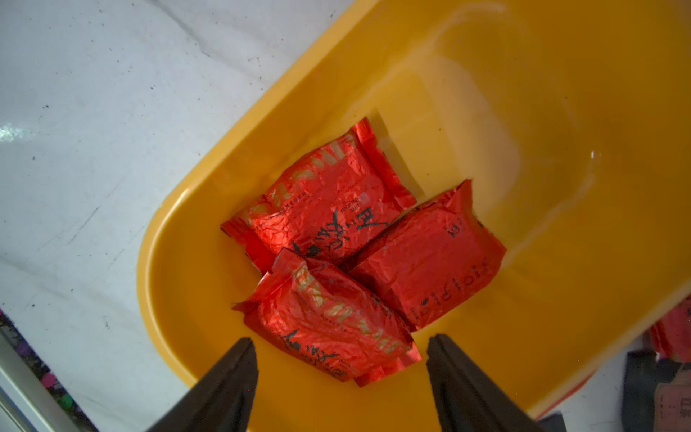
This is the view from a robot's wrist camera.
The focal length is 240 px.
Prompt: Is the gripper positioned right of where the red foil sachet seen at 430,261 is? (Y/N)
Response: N

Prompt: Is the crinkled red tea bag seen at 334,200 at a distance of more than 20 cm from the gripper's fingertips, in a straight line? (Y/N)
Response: N

